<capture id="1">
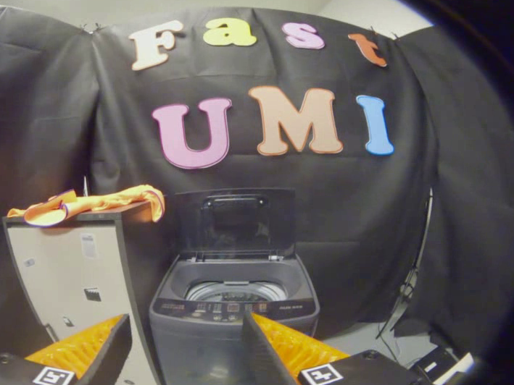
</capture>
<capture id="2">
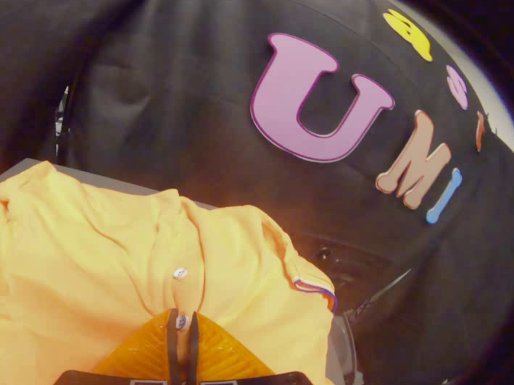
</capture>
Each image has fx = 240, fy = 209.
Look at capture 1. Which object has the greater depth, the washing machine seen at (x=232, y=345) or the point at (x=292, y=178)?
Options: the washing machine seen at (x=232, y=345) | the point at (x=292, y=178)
the point at (x=292, y=178)
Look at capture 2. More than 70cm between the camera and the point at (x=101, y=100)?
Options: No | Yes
No
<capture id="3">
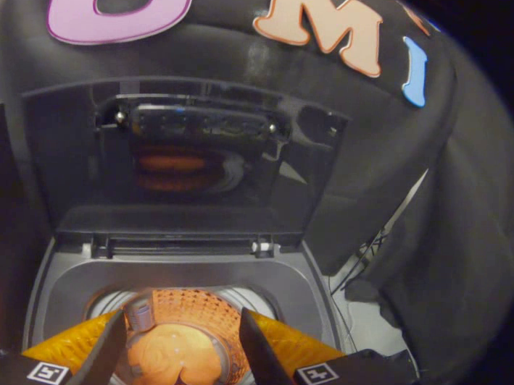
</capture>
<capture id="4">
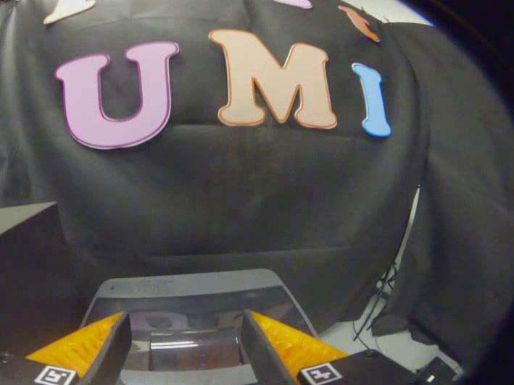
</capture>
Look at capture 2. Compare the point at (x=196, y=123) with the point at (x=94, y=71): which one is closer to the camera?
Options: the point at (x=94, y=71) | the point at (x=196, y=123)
the point at (x=94, y=71)
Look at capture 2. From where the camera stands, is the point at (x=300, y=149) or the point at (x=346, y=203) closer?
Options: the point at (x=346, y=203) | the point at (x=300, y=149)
the point at (x=300, y=149)
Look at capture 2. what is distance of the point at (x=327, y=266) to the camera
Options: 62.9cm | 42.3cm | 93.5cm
42.3cm
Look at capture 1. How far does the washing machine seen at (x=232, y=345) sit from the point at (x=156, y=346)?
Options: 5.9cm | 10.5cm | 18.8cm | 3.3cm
18.8cm
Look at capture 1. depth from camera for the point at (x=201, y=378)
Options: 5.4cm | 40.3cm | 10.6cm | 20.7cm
40.3cm
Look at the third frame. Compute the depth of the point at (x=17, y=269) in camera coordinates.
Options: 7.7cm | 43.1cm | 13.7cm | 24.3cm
13.7cm
